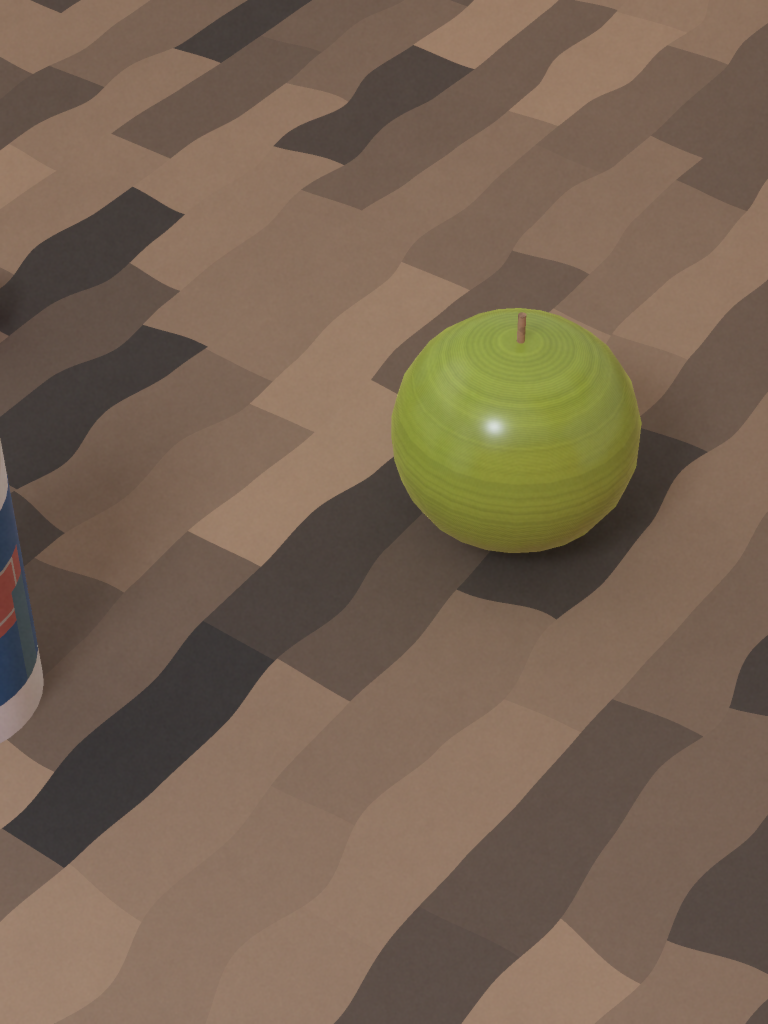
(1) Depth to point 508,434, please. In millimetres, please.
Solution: 594 millimetres
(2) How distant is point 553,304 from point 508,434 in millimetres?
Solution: 159 millimetres
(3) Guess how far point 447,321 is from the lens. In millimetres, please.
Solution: 733 millimetres
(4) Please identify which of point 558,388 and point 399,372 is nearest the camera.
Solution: Point 558,388
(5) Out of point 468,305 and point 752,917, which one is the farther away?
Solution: Point 468,305
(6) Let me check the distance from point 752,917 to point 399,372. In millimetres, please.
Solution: 253 millimetres
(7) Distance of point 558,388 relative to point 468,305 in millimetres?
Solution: 150 millimetres
